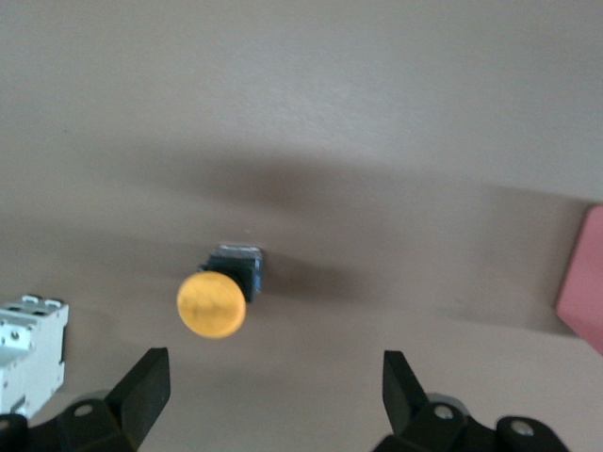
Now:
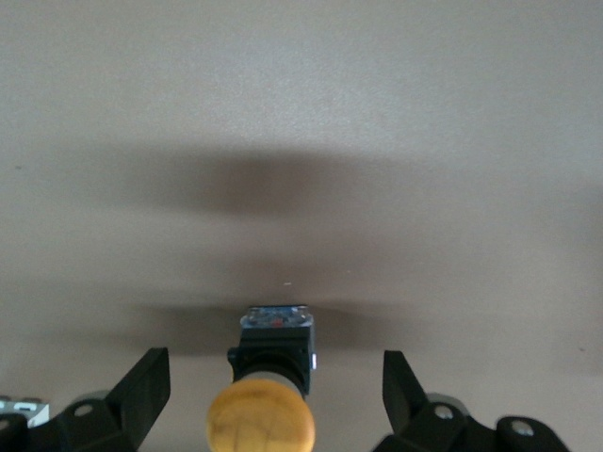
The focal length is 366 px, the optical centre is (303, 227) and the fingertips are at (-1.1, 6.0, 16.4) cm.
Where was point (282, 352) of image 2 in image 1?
[235, 268]
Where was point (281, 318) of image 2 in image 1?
[239, 253]
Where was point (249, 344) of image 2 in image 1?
[213, 263]
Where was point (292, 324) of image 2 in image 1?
[245, 257]
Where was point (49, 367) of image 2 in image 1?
[71, 278]
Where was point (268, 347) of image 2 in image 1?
[225, 265]
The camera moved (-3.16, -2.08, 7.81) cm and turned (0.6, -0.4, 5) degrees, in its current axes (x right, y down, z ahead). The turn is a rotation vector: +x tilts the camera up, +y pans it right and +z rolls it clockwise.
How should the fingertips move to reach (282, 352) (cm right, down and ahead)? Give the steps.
Same point in image 1: (235, 268)
Lens distortion: small
Without the rotation = (235, 268) rotated by (-0.6, 0.4, -5) degrees = (242, 277)
Shift in y = 277 - 352 = -75 px
Pixels from centre = 277 - 227 = 50 px
Depth = (focal length * move down - pixels from centre * move ahead) / shift = (366 * (-2.08) - 50 * 7.81) / (-75) = (-761.28 - 390.5) / (-75) = -1151.78 / (-75) = 15.4 cm
Right of the camera = (x - centre x) * depth / focal length = (282 - 303) * 15.4 / 366 = -0.9 cm
Down from the camera = (y - centre y) * depth / focal length = (352 - 227) * 15.4 / 366 = 5.3 cm
Offset = (right, down, depth) - fingertips = (-0.9, 5.3, 15.4) - (-1.1, 6.0, 16.4) = (0.2, -0.7, -1.0) cm
Between the fingers? yes
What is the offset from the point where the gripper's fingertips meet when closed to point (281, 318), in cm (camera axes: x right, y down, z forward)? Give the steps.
Same point in image 1: (239, 253)
Lens distortion: small
Without the rotation = (239, 253) rotated by (-0.6, 0.4, -5) degrees = (244, 262)
Shift in y = 262 - 318 = -56 px
Pixels from centre = 262 - 227 = 35 px
Depth = (focal length * move down - pixels from centre * move ahead) / shift = (366 * (-2.08) - 35 * 7.81) / (-56) = (-761.28 - 273.35) / (-56) = -1034.63 / (-56) = 18.5 cm
Right of the camera = (x - centre x) * depth / focal length = (281 - 303) * 18.5 / 366 = -1.1 cm
Down from the camera = (y - centre y) * depth / focal length = (318 - 227) * 18.5 / 366 = 4.6 cm
Offset = (right, down, depth) - fingertips = (-1.1, 4.6, 18.5) - (-1.1, 6.0, 16.4) = (0.0, -1.4, 2.1) cm
Between the fingers? no
